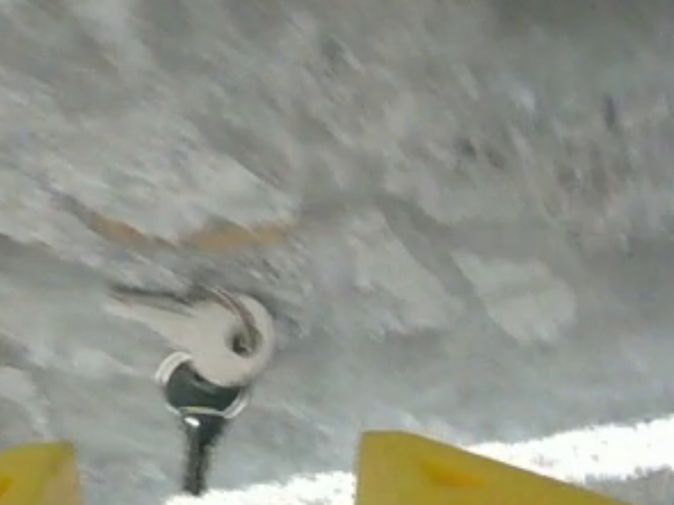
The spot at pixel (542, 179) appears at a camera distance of five inches.
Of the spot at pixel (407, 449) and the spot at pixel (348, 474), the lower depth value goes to the spot at pixel (407, 449).
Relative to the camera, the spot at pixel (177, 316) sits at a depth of six inches.
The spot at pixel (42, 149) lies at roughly six inches from the camera.
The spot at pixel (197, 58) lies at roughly five inches from the camera.
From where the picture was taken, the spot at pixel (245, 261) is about five inches away.
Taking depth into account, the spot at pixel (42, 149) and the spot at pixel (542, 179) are three inches apart.
